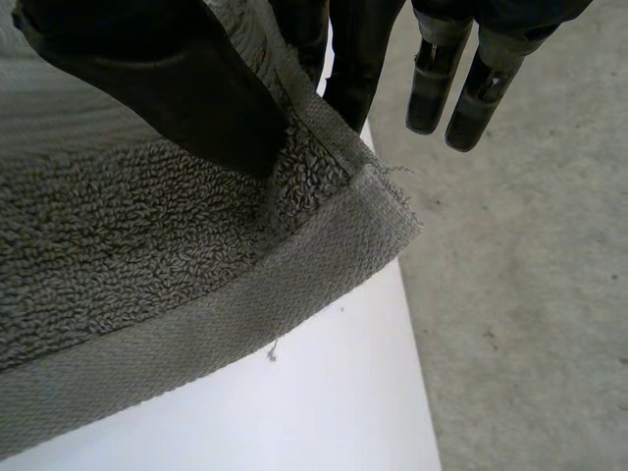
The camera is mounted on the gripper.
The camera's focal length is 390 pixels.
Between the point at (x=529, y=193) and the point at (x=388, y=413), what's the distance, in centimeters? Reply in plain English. The distance is about 34.2 cm.
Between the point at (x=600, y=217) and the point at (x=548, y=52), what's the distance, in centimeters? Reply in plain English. The distance is about 22.8 cm.
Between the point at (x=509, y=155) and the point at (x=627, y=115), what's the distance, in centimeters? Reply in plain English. The distance is about 13.3 cm.
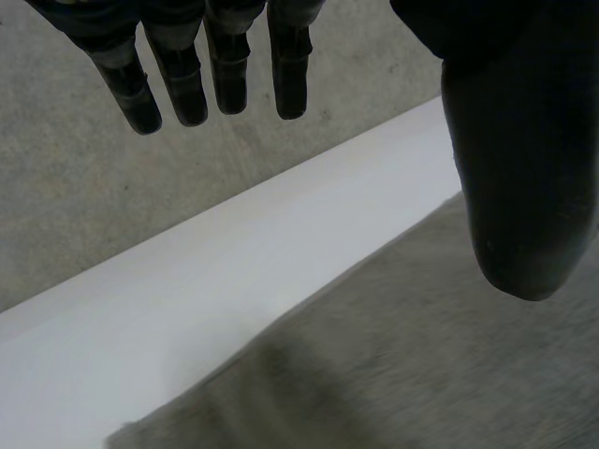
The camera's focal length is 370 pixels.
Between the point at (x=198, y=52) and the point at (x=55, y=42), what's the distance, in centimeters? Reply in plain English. The distance is about 21.2 cm.
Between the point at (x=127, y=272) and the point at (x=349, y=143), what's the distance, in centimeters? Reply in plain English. The distance is about 50.6 cm.
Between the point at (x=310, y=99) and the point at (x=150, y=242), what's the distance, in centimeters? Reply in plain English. The distance is about 42.4 cm.
